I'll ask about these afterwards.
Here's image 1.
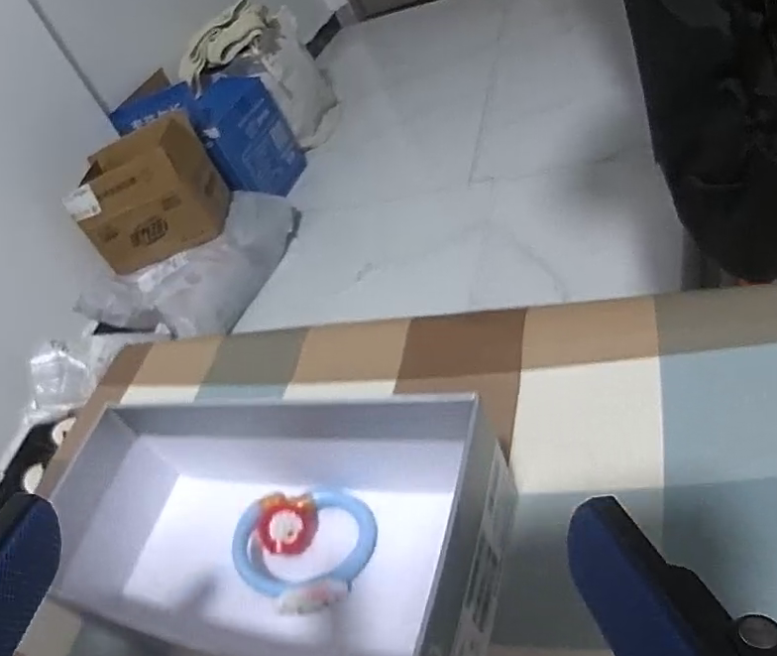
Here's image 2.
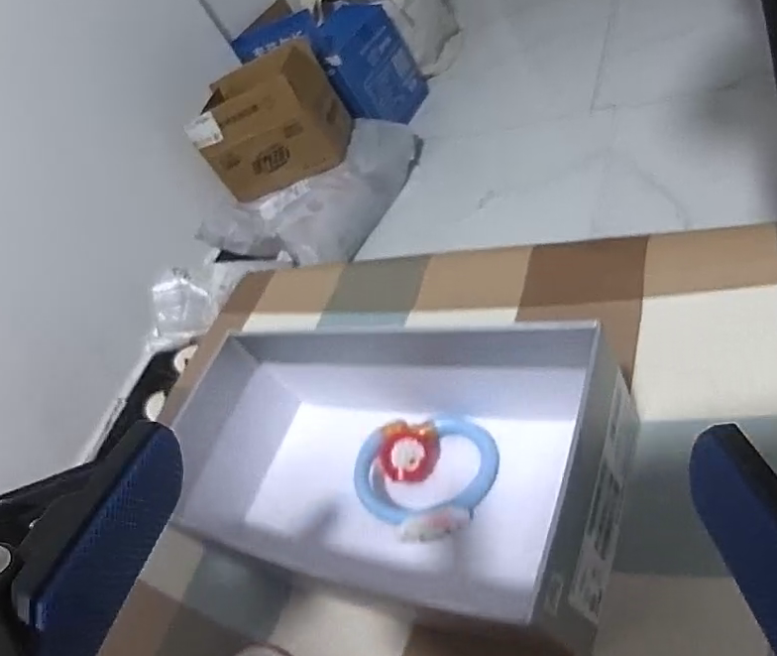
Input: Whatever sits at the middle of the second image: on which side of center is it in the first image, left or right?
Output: Left.
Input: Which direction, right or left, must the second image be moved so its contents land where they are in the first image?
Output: Left.
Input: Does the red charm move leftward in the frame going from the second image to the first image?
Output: Yes.
